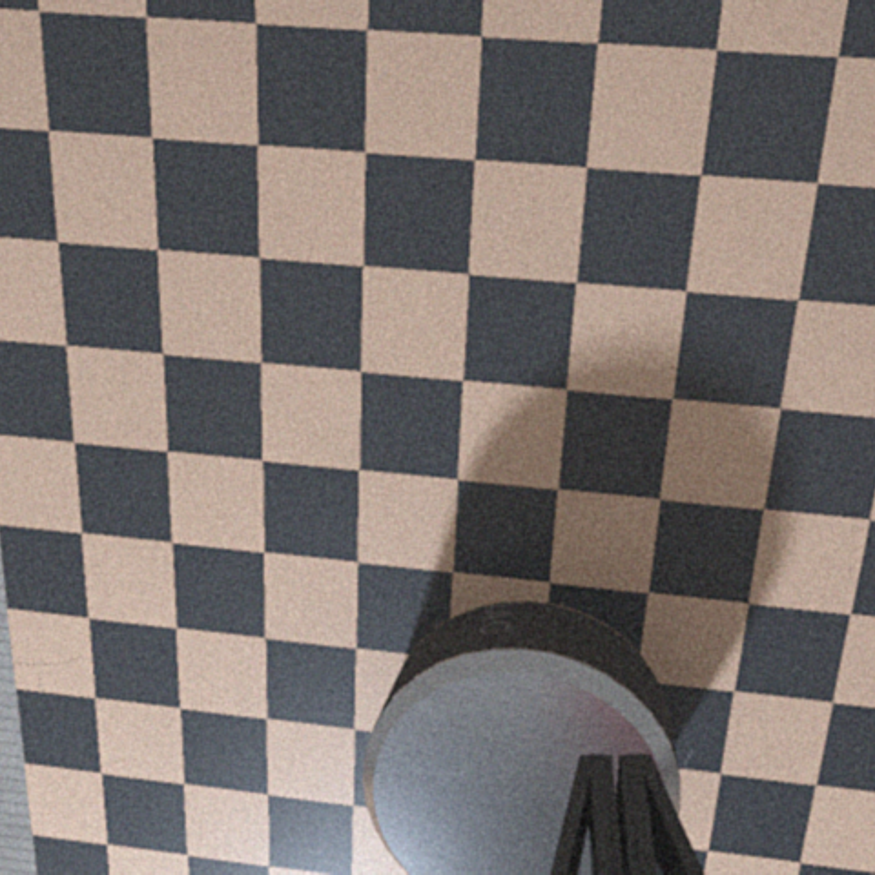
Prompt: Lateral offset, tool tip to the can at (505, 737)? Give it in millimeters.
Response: left by 20 mm

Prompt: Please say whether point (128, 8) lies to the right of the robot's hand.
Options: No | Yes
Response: No

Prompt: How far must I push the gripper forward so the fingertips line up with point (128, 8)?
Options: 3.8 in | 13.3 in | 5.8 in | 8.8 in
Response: 5.8 in

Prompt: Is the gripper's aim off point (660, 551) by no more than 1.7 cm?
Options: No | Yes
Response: No

